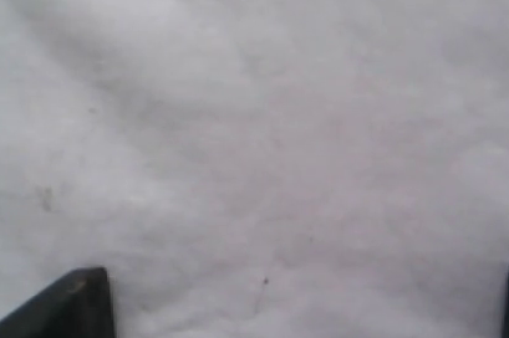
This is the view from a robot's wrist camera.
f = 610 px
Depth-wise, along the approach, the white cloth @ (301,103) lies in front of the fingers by 0.009 m.
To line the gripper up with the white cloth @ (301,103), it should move 0.002 m left and 0.039 m up.
